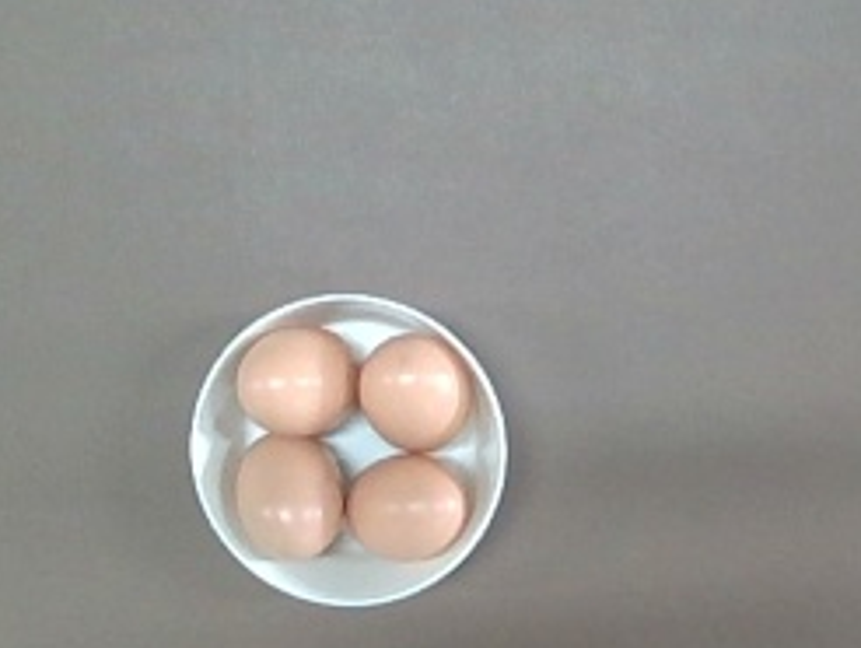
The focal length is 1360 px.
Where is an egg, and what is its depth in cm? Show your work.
Pixel: (295, 376)
Endpoints: (236, 381), (351, 381)
Span in the image = 351 - 236 = 115 px
Physical span ~ 4.3 cm
Depth = focal length * physical span / span in the image = 1360 * 4.3 / 115 = 50.9 cm
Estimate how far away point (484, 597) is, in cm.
56.7
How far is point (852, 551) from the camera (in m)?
0.565
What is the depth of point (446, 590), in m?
0.566
